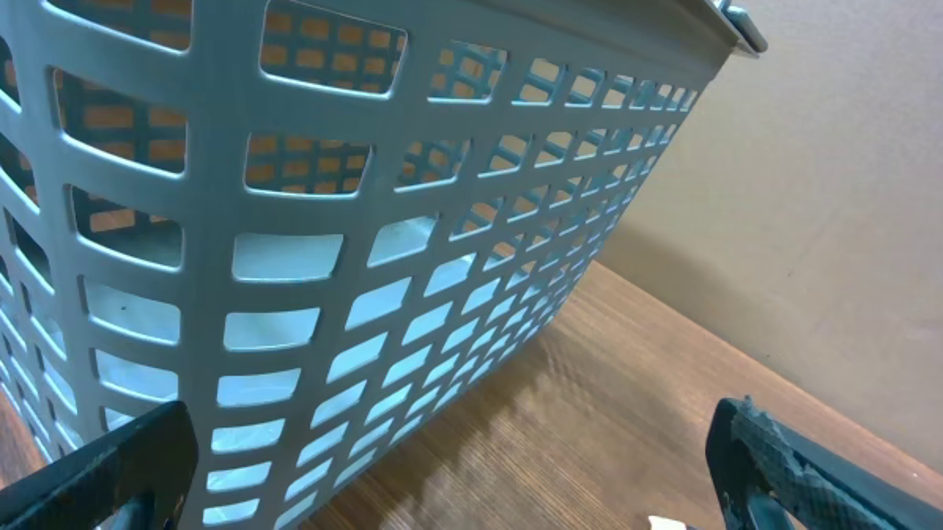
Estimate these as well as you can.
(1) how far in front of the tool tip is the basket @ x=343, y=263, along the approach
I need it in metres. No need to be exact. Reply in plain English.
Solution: Depth-wise, along the approach, the basket @ x=343, y=263 lies in front of the fingers by 0.04 m.
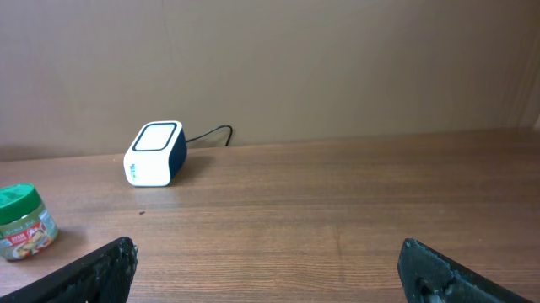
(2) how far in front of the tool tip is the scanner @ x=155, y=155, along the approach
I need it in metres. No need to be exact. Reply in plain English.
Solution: Depth-wise, along the approach, the scanner @ x=155, y=155 lies in front of the fingers by 0.37 m.
